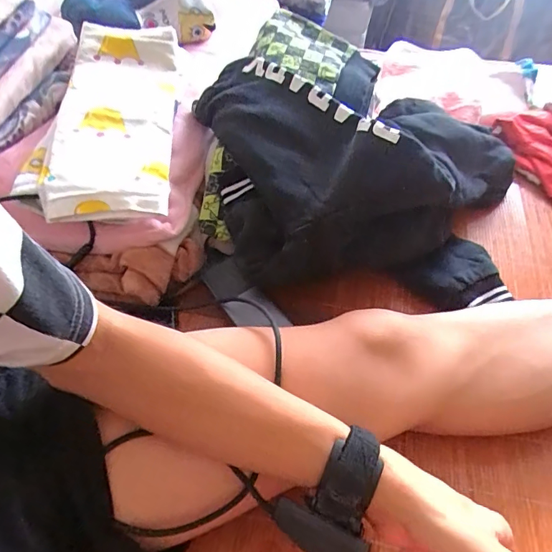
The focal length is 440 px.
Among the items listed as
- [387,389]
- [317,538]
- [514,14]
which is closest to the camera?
[317,538]

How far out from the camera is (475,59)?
0.802 meters

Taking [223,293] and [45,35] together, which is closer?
[223,293]

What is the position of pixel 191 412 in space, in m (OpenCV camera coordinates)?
(-0.059, 0.096, 0.315)

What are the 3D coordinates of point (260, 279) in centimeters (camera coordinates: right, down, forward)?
(-1.7, 0.4, 49.1)

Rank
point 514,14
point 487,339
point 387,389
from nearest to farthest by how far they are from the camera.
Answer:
point 387,389 → point 487,339 → point 514,14

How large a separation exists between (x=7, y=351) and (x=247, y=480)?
18.9 centimetres

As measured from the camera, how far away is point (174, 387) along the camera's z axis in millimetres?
314

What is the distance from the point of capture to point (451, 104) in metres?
0.726

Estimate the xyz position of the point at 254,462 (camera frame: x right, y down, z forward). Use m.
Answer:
(-0.015, 0.134, 0.322)

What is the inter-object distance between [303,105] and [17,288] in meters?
0.372

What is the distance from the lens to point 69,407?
36.0 centimetres

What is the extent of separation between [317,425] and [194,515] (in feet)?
0.422

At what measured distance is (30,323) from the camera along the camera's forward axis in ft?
0.905

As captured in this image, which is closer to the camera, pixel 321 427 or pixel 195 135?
pixel 321 427

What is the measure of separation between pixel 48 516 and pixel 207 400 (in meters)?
0.136

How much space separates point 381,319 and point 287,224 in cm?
14.5

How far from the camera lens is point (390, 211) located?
1.574ft

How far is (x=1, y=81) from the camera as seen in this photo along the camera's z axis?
1.788ft

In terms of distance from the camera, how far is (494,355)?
0.416 m

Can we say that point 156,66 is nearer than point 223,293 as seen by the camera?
No

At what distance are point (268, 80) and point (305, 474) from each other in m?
0.439

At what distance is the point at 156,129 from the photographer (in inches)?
20.89
